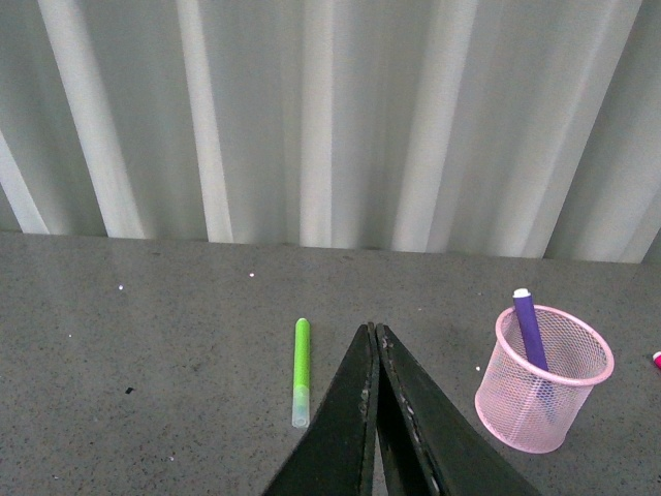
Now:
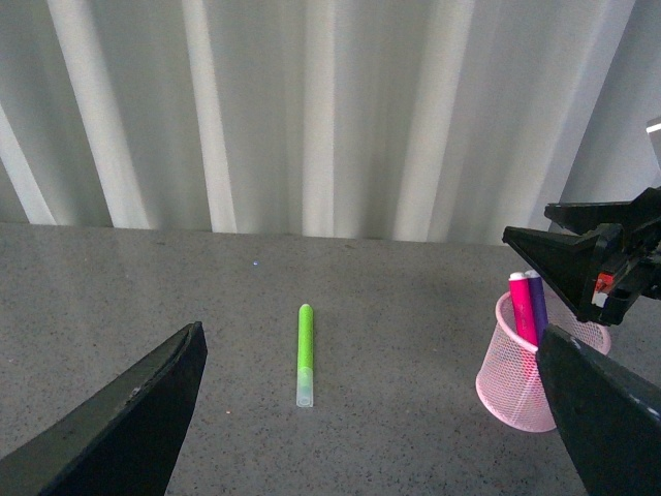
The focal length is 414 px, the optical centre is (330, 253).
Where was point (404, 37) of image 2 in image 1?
[404, 46]
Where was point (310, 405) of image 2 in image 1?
[306, 425]
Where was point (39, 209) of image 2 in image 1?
[32, 217]
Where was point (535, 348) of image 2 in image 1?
[534, 368]
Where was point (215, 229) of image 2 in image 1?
[211, 239]
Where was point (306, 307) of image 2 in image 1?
[303, 321]
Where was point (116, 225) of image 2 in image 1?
[110, 235]
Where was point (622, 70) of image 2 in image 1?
[624, 80]
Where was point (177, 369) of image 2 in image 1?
on the gripper
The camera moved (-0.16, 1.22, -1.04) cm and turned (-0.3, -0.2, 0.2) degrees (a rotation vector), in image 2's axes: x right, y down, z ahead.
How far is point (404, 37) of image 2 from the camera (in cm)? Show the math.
In image 1: (404, 46)
Lens distortion: small
Corrected for the turn = (404, 46) rotated by (0.3, 0.2, -0.2) degrees = (405, 43)
Parallax in y = 43 - 37 = 6 px, too small to triangulate
Depth ≈ 52.7 cm
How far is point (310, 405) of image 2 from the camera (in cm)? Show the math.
In image 1: (306, 425)
Lens distortion: small
Corrected for the turn = (306, 425) rotated by (0.3, 0.2, -0.2) degrees = (308, 423)
Parallax in y = 423 - 405 = 18 px
Pixels from centre = 423 - 253 = 170 px
Depth = (focal length × move down - pixels from centre × move ahead) / parallax = (414 × 1.22 - 170 × (-1.04)) / 18 = (505.08 - (-176.8)) / 18 = 681.88 / 18 = 37.9 cm
